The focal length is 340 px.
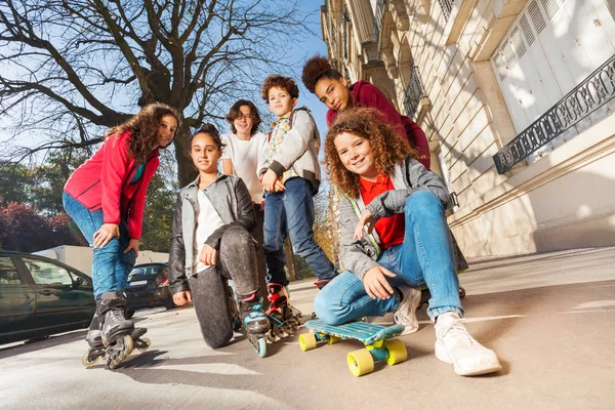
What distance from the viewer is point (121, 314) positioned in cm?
238

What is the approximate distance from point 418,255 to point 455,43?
850 centimetres

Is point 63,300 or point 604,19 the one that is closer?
point 604,19

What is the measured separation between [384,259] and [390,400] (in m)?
0.92

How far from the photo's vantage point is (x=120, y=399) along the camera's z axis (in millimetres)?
1653

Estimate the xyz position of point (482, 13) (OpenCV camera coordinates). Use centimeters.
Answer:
(355, -389, 683)

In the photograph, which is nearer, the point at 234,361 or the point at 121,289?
the point at 234,361

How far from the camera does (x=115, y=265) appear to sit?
2.53 metres

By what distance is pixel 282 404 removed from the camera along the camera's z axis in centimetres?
129

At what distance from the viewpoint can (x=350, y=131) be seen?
2104 mm

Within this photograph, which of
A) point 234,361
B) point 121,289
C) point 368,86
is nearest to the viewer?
point 234,361

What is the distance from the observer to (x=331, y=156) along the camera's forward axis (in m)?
2.24

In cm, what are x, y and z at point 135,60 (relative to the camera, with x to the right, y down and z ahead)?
(-490, -411, 959)

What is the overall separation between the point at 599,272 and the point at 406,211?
227 cm

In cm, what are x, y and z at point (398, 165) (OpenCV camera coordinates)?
(54, -23, 200)

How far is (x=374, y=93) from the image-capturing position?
291cm

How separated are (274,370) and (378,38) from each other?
1541 centimetres

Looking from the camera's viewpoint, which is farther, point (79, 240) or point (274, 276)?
point (79, 240)

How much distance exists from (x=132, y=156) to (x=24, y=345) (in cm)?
549

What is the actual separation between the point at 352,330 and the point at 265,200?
1.63 meters

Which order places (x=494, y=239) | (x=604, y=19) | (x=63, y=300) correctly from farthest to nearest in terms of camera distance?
(x=494, y=239)
(x=63, y=300)
(x=604, y=19)

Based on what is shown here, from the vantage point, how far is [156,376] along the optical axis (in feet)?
6.54

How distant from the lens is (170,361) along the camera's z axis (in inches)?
93.7
